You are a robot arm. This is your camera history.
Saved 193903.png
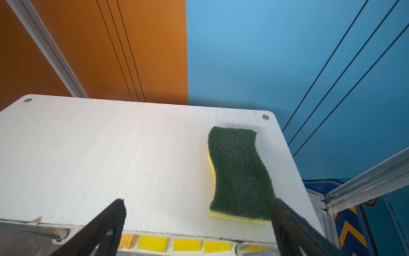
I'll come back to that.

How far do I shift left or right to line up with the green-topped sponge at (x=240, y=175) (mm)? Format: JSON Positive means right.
{"right_mm": 49}
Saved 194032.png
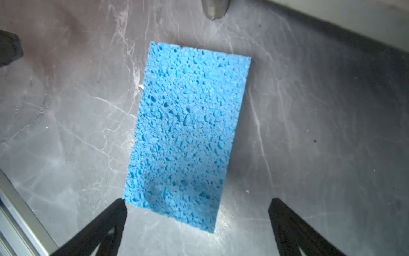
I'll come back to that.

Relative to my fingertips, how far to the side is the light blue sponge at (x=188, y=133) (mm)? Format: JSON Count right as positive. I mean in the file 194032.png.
{"right_mm": -7}
